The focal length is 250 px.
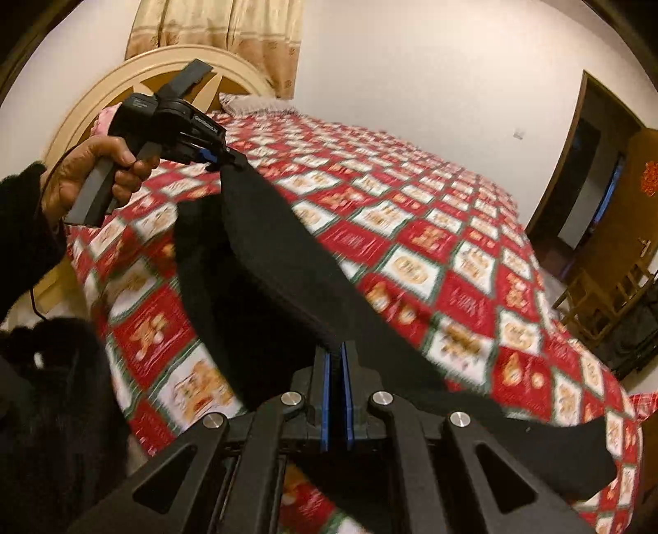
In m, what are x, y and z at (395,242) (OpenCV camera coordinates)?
(0.097, -0.061, 0.377)

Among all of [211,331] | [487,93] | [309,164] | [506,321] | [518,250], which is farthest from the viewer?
[487,93]

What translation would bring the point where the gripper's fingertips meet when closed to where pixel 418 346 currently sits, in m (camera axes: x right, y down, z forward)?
(0.087, 0.028, 0.113)

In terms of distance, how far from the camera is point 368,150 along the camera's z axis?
790 millimetres

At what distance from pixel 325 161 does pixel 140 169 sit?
0.511 metres

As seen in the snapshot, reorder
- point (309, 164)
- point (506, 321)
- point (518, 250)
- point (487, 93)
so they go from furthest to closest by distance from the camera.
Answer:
point (487, 93)
point (309, 164)
point (518, 250)
point (506, 321)

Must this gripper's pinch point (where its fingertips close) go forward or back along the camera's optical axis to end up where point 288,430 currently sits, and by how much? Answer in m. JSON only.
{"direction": "back", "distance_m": 0.063}

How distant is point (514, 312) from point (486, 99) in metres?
2.257

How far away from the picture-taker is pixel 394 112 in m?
1.884

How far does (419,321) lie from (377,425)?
21.6 centimetres

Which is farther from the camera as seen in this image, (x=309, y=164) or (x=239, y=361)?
(x=309, y=164)

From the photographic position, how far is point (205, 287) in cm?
24.8

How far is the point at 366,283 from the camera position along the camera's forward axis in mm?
299

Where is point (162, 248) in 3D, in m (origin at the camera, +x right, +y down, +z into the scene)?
(-0.233, -0.046, 0.288)

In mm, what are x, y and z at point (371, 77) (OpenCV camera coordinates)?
(361, -1893, 1735)

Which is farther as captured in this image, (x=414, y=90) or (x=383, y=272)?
(x=414, y=90)

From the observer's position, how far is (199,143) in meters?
0.237

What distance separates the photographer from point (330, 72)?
1814mm

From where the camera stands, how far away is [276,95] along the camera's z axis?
5.714ft

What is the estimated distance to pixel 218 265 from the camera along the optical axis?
272mm

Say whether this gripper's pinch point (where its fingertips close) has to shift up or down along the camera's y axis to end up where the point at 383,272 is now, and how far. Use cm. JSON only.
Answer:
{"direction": "up", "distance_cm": 4.9}

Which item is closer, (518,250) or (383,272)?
(383,272)

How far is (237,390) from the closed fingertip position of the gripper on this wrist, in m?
0.106

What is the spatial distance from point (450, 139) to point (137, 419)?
251.2 cm

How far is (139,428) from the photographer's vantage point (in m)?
0.135

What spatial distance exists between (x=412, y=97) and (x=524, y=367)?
7.789ft

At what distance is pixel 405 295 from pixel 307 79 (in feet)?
8.496
